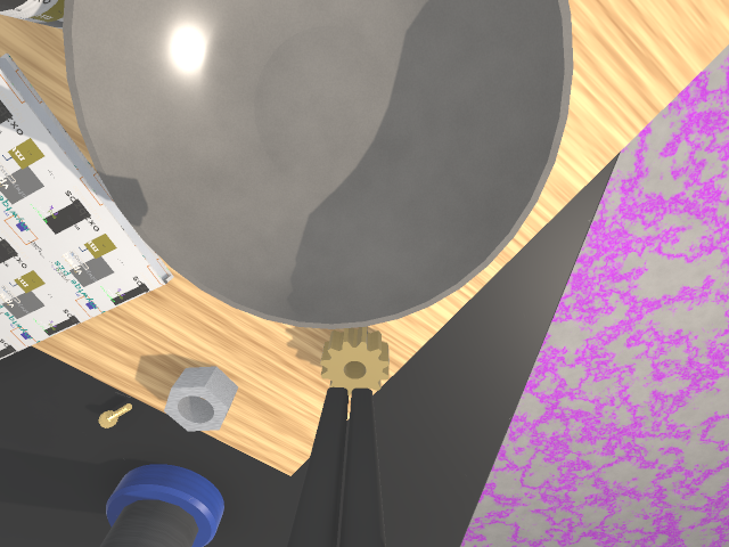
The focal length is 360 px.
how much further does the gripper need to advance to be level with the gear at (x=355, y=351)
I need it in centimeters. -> 9.2 cm
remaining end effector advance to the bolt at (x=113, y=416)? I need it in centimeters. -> 10.3 cm
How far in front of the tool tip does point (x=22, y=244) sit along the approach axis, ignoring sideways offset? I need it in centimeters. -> 10.1 cm
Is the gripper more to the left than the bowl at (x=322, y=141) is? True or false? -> false
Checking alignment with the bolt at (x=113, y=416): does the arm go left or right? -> left
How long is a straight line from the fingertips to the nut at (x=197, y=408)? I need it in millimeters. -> 190 mm
